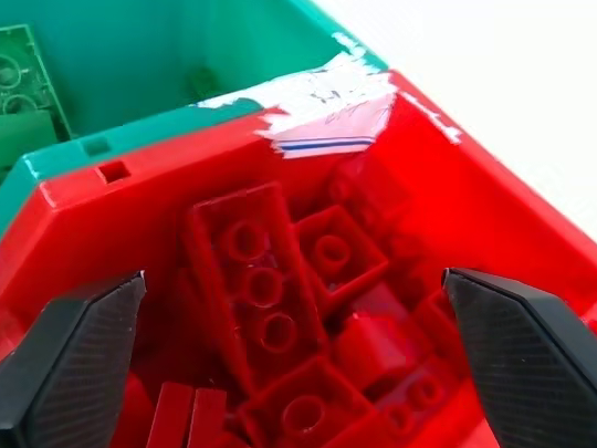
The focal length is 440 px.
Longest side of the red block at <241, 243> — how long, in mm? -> It's 60 millimetres long.
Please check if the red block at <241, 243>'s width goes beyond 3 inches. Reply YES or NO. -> NO.
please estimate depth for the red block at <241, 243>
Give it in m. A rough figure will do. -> About 0.14 metres.
